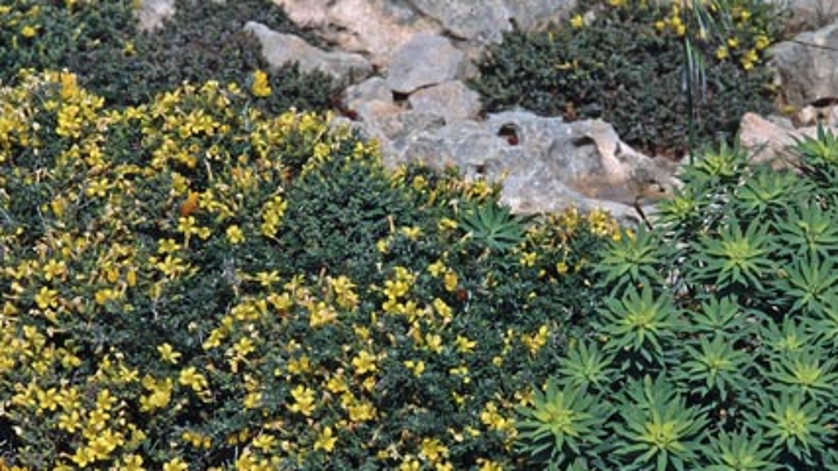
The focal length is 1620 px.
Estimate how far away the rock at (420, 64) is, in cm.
684.0
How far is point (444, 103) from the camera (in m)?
6.672
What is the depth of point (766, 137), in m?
6.410
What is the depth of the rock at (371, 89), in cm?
676.0
